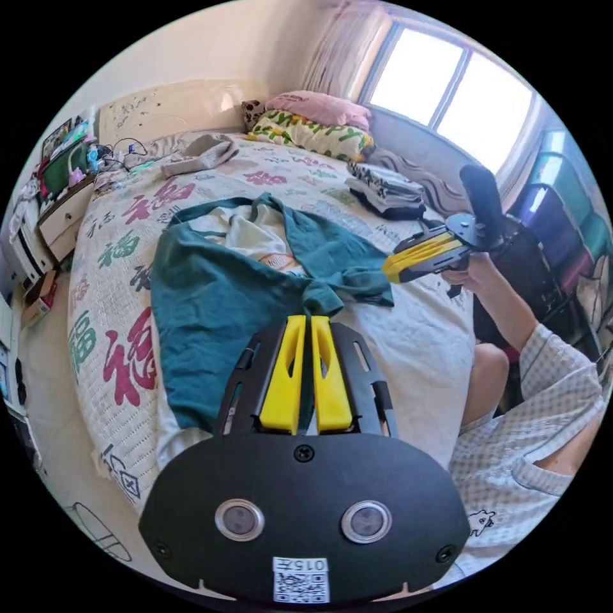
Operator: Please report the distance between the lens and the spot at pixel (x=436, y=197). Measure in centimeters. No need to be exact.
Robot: 86 centimetres
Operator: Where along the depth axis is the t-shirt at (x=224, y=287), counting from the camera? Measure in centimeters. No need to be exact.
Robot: 19 centimetres
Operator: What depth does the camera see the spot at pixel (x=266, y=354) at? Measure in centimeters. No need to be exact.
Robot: 9 centimetres
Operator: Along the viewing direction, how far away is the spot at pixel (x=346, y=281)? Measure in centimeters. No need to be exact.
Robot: 24 centimetres
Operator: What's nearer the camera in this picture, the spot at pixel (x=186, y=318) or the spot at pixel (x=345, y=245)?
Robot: The spot at pixel (x=186, y=318)
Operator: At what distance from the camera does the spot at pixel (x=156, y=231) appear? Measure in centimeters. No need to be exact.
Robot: 24 centimetres
